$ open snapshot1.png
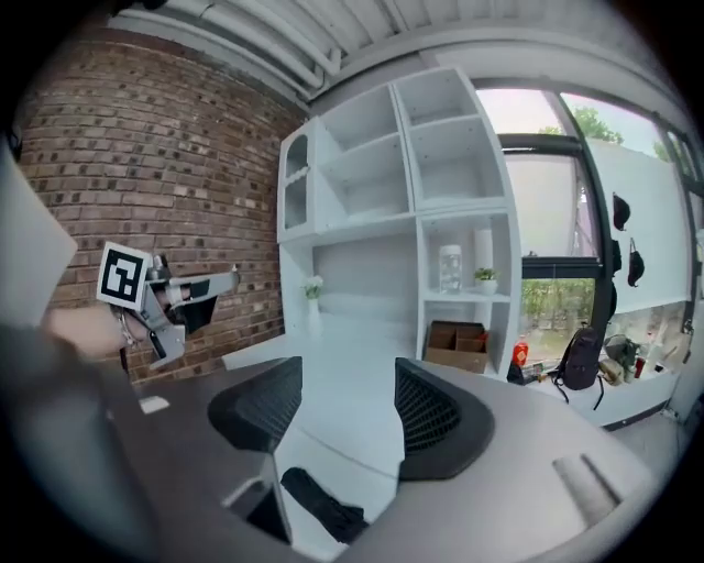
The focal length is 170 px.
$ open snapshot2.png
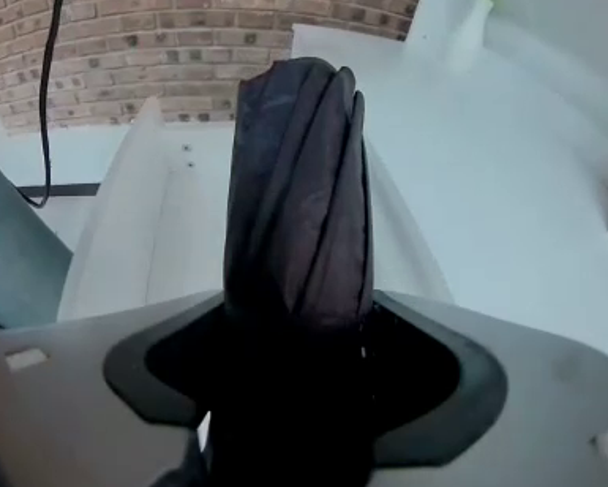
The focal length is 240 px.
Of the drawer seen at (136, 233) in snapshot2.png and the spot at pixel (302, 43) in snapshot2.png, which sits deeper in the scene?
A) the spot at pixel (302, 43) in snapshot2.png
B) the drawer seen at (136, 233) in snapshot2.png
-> A
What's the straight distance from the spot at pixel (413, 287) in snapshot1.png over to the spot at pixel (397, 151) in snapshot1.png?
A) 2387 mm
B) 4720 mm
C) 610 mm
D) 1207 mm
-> C
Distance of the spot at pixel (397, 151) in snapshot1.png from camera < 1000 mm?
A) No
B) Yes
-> B
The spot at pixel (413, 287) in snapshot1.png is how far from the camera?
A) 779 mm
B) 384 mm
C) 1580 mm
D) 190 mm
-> A
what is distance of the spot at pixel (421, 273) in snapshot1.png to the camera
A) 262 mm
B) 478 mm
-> B
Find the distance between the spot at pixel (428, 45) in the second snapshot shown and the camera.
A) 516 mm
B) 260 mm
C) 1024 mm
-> A
